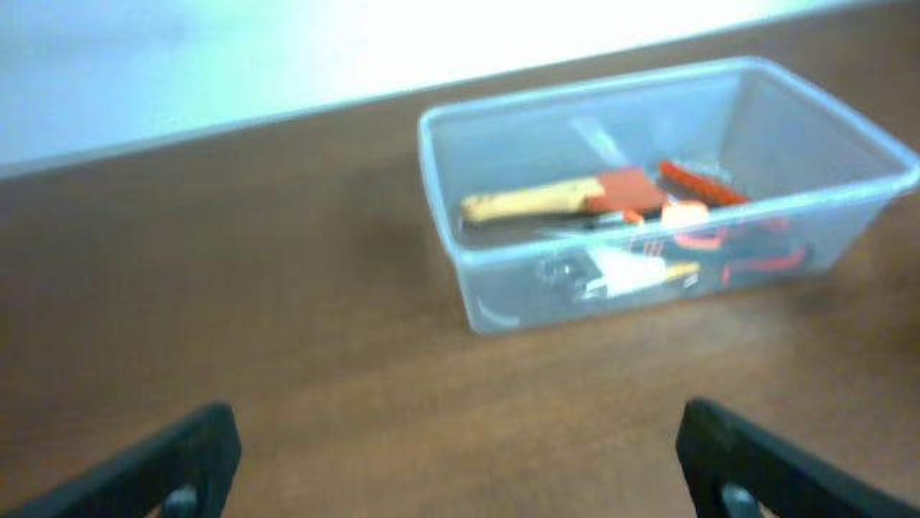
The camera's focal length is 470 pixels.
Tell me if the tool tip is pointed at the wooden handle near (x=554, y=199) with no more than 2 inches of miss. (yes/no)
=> No
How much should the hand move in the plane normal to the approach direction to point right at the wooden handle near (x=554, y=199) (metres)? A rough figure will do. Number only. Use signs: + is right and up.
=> [0.08, -0.06]
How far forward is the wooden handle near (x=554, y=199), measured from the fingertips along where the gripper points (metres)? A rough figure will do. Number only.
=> 0.33
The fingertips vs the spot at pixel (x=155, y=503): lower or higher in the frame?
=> Higher
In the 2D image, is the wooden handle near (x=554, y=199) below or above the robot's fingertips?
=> Above
